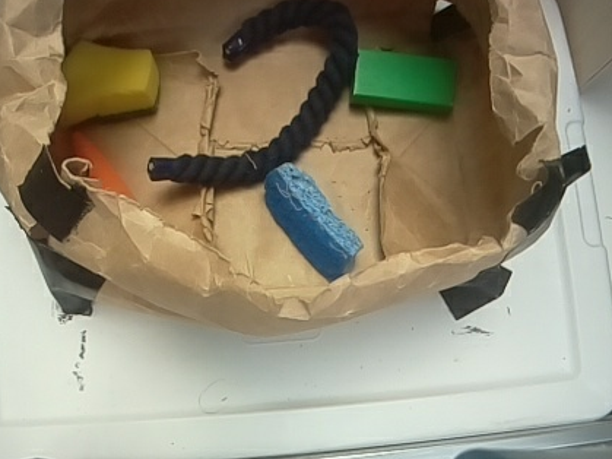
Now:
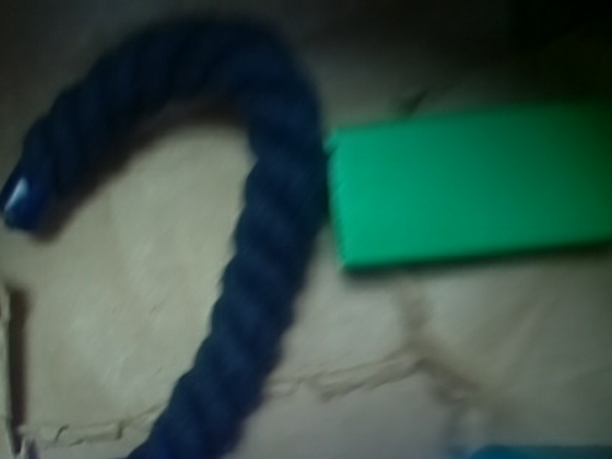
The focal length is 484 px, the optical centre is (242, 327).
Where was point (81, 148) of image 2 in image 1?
[264, 33]
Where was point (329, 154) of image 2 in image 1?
[358, 55]
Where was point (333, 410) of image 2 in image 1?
[336, 154]
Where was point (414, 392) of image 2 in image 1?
[368, 153]
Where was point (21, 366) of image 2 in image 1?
[213, 114]
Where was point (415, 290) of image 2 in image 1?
[374, 117]
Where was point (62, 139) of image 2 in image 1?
[258, 27]
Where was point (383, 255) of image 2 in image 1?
[367, 95]
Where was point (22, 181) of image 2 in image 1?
[238, 39]
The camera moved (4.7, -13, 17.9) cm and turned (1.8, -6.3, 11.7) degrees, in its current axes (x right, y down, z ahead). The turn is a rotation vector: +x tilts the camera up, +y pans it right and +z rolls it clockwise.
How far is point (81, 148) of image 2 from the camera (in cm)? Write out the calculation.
In image 1: (264, 33)
Lens distortion: too large to triangulate
Depth by eye ~ 11.1 cm
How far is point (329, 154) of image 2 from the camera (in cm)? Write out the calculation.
In image 1: (358, 55)
Lens distortion: too large to triangulate
Depth by eye ~ 9.9 cm
